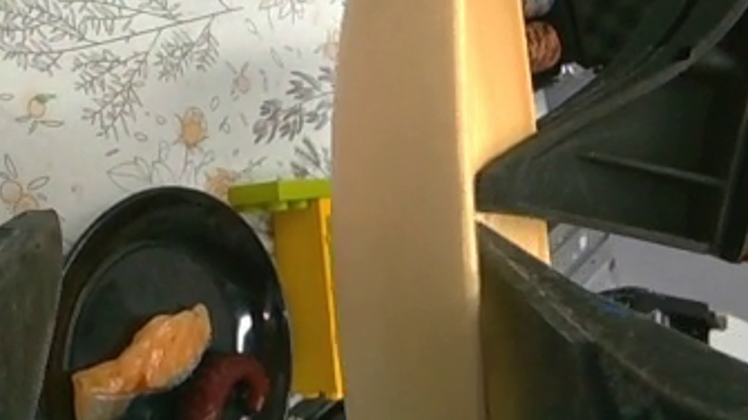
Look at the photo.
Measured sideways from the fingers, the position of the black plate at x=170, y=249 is 3.9 cm to the left.
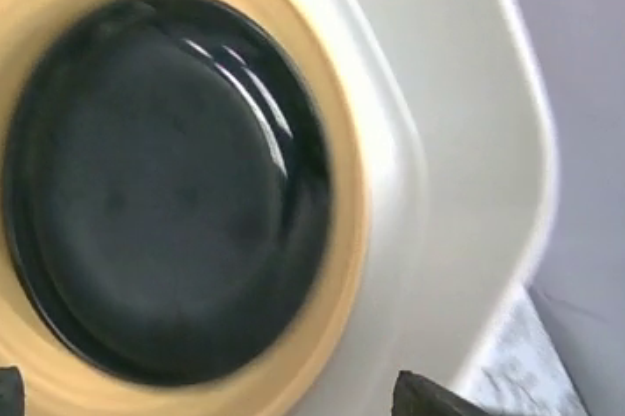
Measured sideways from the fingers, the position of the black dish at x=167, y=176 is 1.7 cm to the left.
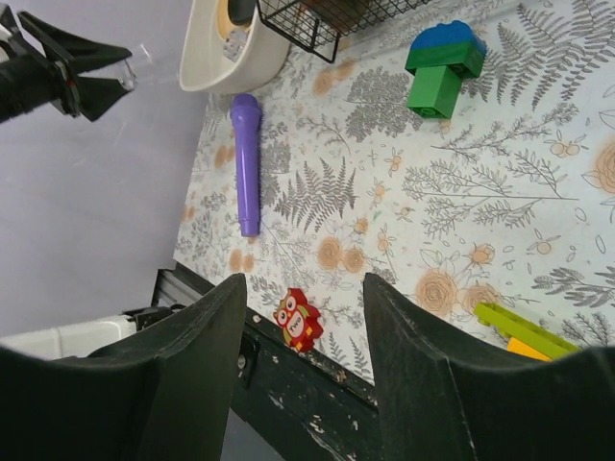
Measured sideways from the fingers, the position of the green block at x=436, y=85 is 11.6 cm to the right.
